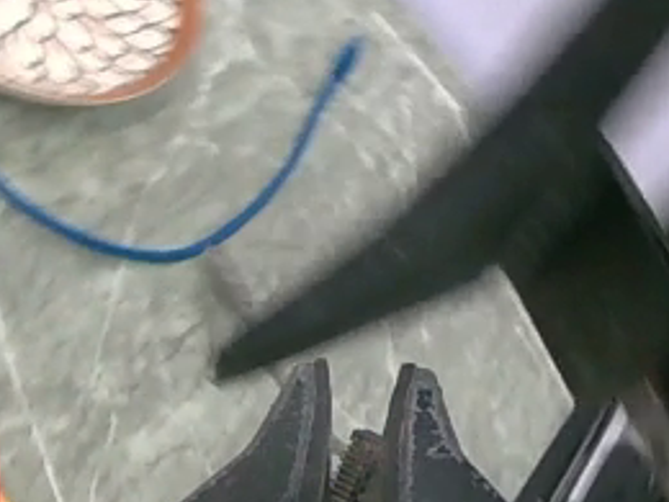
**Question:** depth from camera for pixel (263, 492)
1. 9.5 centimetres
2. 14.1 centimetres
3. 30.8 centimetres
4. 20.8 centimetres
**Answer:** 1.

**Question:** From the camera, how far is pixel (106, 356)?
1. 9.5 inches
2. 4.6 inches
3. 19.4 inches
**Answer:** 3.

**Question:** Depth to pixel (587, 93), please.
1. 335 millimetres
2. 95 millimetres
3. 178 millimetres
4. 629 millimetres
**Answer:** 3.

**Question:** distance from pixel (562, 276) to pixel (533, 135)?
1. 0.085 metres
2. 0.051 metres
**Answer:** 2.

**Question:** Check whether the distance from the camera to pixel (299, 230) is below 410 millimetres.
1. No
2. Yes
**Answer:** 1.

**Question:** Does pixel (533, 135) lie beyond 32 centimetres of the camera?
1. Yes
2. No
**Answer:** 2.

